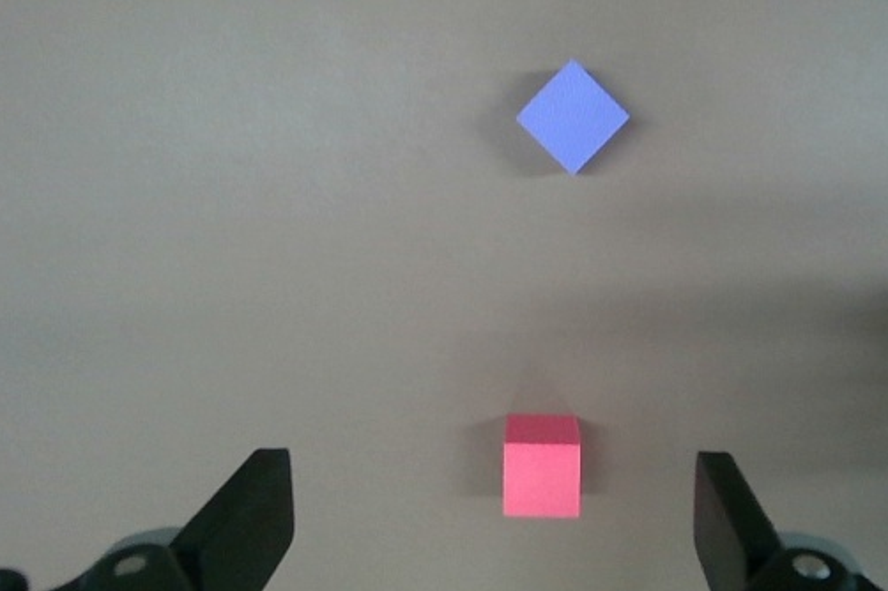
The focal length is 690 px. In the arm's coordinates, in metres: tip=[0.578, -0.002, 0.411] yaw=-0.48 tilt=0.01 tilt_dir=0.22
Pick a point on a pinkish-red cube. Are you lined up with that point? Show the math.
Pinkish-red cube: at (543, 466)
Where the gripper would land: (520, 267)
Offset right in the image ≈ 0.017 m
Offset up in the image ≈ -0.149 m
Image right, in the arm's axes = (cos(yaw), sin(yaw)) = (cos(-0.48), sin(-0.48)) = (0.887, -0.462)
Image up, in the arm's axes = (-sin(yaw), cos(yaw)) = (0.462, 0.887)
Move = offset right · image right + offset up · image up = 0.017 · (0.887, -0.462) + (-0.149) · (0.462, 0.887) = (-0.054, -0.140) m
Goal = tip + move = (0.578, -0.002) + (-0.054, -0.140) = (0.524, -0.142) m
Distance to move = √((-0.054)² + (-0.140)²) = 0.150 m
Lined up (within 0.02 m)? 0.150 ≥ 0.02, so no
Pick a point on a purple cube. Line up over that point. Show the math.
Purple cube: at (570, 117)
Where the gripper would land: (520, 267)
Offset right in the image ≈ 0.040 m
Offset up in the image ≈ 0.119 m
Image right, in the arm's axes = (cos(yaw), sin(yaw)) = (cos(-0.48), sin(-0.48)) = (0.887, -0.462)
Image up, in the arm's axes = (-sin(yaw), cos(yaw)) = (0.462, 0.887)
Move = offset right · image right + offset up · image up = 0.040 · (0.887, -0.462) + 0.119 · (0.462, 0.887) = (0.090, 0.087) m
Goal = tip + move = (0.578, -0.002) + (0.090, 0.087) = (0.668, 0.085) m
Distance to move = √(0.090² + 0.087²) = 0.125 m
Already lined up (within 0.02 m)? 0.125 ≥ 0.02, so no
